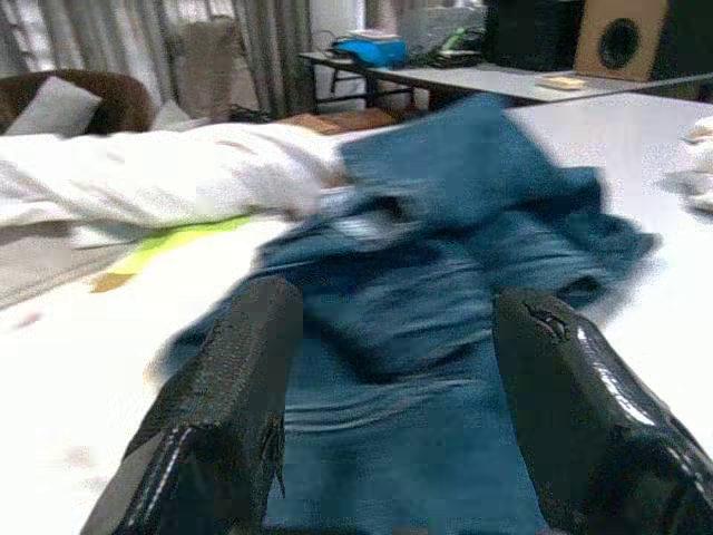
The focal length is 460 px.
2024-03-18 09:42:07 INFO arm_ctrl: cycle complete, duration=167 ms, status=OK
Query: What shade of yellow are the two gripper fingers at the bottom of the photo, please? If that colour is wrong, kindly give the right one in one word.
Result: Black
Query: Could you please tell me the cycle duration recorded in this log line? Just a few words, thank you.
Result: 167 ms
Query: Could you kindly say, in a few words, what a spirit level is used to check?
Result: Whether a surface is level
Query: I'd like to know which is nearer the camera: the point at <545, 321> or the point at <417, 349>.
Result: Looking at the point at <545, 321> and the point at <417, 349>, the camera sits closer to the point at <545, 321>.
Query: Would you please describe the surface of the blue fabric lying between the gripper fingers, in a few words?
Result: Wrinkled and creased
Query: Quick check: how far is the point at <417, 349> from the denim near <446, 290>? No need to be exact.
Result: From the point at <417, 349> to the denim near <446, 290> it is 3 cm.
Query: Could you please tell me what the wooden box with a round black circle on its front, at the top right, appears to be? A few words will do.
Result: A loudspeaker
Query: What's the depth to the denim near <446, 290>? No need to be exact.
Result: The picture puts the denim near <446, 290> at a depth of 21 cm.
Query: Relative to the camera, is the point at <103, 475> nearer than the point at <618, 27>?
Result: yep
